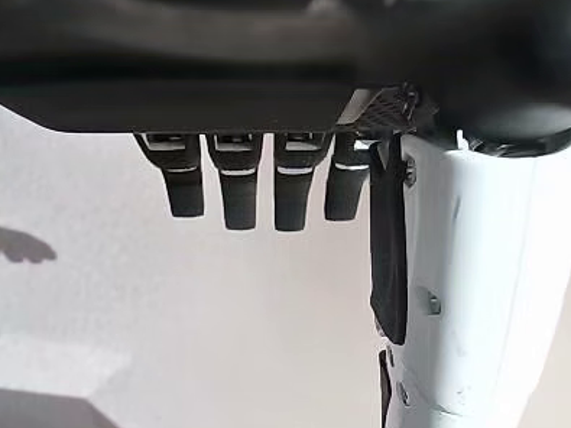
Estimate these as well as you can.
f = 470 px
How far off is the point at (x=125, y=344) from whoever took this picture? The range from the camera to the point at (x=125, y=344) is 0.618 m.
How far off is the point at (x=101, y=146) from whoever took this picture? The range from the camera to the point at (x=101, y=146) is 0.626 m.
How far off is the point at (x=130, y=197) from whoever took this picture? The range from the camera to the point at (x=130, y=197) is 0.648 m.
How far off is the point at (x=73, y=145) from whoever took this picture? The range from the camera to the point at (x=73, y=145) is 0.598 m.
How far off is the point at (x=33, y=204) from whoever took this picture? The range from the camera to the point at (x=33, y=204) is 0.555 m.
